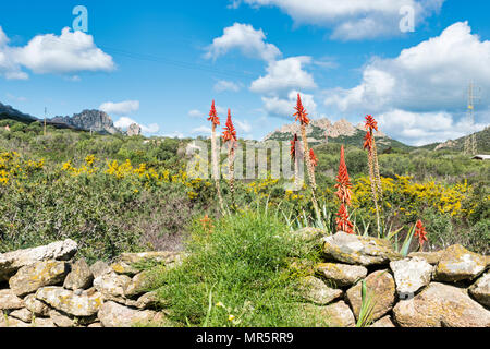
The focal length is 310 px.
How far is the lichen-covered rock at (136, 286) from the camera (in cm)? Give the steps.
Opposite edges: (124, 292), (151, 280)
Physical size ≈ 30.3 cm
Size in pixels = √((151 − 124)² + (292 − 280)²) = 30 px
Depth = focal length × physical size ÷ size in pixels = 310 × 30.3 ÷ 30 = 313.1 cm
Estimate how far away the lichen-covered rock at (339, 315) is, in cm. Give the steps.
Opposite edges: (323, 313), (352, 313)
Physical size ≈ 26.1 cm
Size in pixels = 352 − 323 = 29 px
Depth = focal length × physical size ÷ size in pixels = 310 × 26.1 ÷ 29 = 279.0 cm
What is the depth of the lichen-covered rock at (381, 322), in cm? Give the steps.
Opposite edges: (369, 326), (395, 326)
Physical size ≈ 23.2 cm
Size in pixels = 395 − 369 = 26 px
Depth = focal length × physical size ÷ size in pixels = 310 × 23.2 ÷ 26 = 276.6 cm
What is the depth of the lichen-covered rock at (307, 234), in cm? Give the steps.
Opposite edges: (292, 233), (326, 233)
Physical size ≈ 35.7 cm
Size in pixels = 326 − 292 = 34 px
Depth = focal length × physical size ÷ size in pixels = 310 × 35.7 ÷ 34 = 325.5 cm
